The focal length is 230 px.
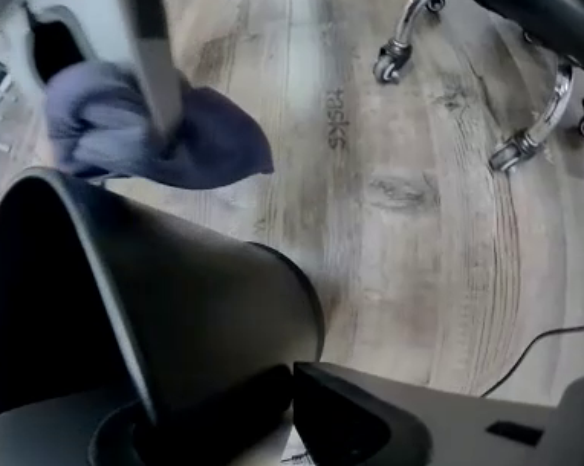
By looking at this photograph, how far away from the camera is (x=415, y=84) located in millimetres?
298

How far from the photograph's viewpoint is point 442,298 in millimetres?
242

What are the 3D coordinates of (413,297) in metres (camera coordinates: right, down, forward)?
(0.141, 0.071, 0.249)

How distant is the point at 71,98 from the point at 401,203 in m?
0.302

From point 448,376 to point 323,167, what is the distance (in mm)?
300

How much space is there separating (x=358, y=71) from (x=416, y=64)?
0.305 ft

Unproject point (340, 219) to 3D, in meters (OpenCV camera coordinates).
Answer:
(0.059, -0.017, 0.284)

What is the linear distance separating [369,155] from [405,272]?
152 millimetres

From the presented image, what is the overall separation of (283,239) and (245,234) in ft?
0.176

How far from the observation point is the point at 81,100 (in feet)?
0.185

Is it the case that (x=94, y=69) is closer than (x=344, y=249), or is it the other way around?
(x=94, y=69)

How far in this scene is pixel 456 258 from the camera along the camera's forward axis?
24.7cm

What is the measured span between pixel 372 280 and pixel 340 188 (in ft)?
0.388

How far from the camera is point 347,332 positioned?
25.5 centimetres

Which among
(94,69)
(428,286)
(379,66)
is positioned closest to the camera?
(94,69)

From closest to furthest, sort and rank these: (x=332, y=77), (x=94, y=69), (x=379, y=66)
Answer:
(x=94, y=69), (x=379, y=66), (x=332, y=77)

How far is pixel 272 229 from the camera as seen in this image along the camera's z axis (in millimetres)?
298

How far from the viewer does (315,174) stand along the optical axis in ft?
0.985

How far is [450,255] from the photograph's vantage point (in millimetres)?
249

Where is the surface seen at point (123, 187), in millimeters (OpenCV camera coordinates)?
(-324, -96, 373)

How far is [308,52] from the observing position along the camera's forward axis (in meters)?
0.346

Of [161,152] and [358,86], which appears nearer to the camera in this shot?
[161,152]

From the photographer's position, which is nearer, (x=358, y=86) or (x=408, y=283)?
(x=408, y=283)
